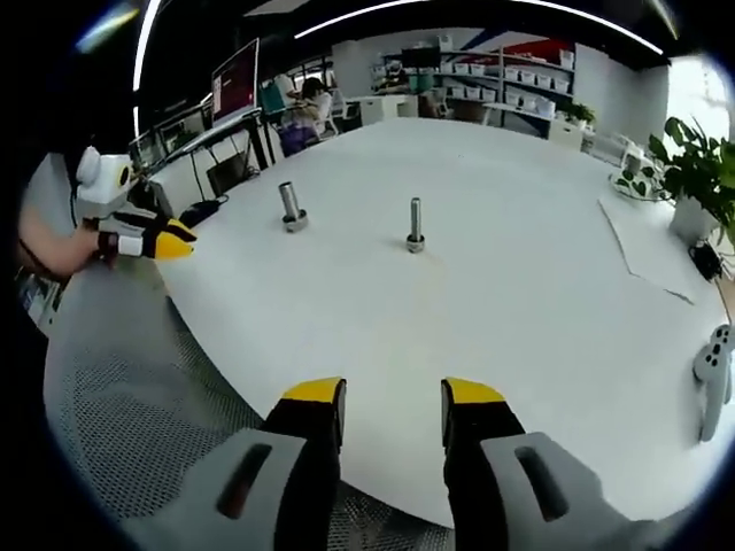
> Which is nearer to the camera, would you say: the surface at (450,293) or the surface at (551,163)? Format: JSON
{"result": "surface at (450,293)"}
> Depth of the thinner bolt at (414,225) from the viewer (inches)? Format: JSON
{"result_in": 9.8}
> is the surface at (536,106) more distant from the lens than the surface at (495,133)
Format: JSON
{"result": true}
